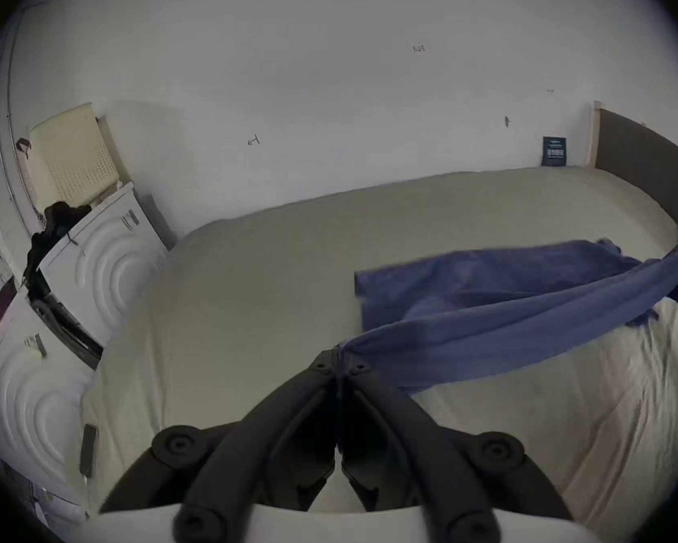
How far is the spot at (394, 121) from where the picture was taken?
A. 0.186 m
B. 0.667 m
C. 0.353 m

B. 0.667 m

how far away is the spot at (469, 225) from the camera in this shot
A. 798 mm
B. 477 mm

B. 477 mm

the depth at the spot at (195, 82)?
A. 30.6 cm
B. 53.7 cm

B. 53.7 cm

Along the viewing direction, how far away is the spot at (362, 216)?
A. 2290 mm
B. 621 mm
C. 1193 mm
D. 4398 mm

B. 621 mm

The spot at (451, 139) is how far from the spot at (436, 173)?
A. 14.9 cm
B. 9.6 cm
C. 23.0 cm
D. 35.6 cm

A. 14.9 cm

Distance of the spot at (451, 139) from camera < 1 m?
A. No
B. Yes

B. Yes

